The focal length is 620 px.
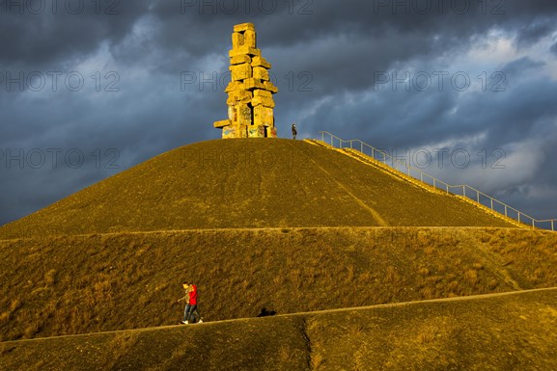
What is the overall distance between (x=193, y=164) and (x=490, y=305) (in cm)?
3885

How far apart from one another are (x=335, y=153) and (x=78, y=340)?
153ft

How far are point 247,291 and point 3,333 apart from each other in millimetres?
12509

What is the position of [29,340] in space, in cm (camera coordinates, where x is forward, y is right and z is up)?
(2384, -954, -595)

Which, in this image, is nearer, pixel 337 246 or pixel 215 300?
pixel 215 300

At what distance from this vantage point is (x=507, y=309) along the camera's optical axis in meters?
25.7

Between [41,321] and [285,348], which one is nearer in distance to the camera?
[285,348]

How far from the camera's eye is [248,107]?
7016 centimetres

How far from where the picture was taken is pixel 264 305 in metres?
33.4

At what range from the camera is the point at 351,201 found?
169ft

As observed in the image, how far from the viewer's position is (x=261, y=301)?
1329 inches

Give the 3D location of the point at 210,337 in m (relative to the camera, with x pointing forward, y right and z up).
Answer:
(23.30, -2.53, -5.70)

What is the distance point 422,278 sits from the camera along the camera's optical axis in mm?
37176

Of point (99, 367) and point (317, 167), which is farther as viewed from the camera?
point (317, 167)

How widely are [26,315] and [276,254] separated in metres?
14.5

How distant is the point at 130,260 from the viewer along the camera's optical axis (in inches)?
1460

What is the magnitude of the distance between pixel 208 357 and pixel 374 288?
15.7 m

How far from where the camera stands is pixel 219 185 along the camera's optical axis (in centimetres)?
5469

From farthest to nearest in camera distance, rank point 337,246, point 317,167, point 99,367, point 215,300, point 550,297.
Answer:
1. point 317,167
2. point 337,246
3. point 215,300
4. point 550,297
5. point 99,367

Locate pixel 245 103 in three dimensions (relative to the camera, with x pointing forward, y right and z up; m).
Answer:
(69.22, -3.64, 9.11)

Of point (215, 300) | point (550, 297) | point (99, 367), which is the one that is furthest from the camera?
point (215, 300)

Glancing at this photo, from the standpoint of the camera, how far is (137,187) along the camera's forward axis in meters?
55.5

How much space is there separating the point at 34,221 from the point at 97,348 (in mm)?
31838
